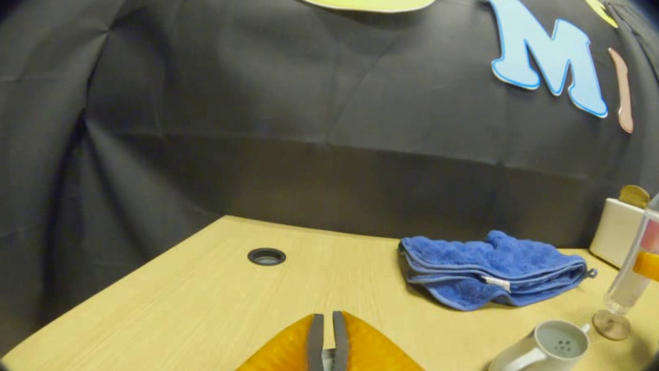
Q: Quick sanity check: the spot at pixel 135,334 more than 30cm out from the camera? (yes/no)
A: No
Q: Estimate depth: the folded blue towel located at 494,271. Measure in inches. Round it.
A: 11in
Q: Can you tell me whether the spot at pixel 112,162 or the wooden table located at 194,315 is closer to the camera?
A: The wooden table located at 194,315
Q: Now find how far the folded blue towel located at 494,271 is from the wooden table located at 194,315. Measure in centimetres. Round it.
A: 36cm
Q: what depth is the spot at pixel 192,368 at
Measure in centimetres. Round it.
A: 14cm
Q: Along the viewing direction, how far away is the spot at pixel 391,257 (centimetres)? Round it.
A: 42cm
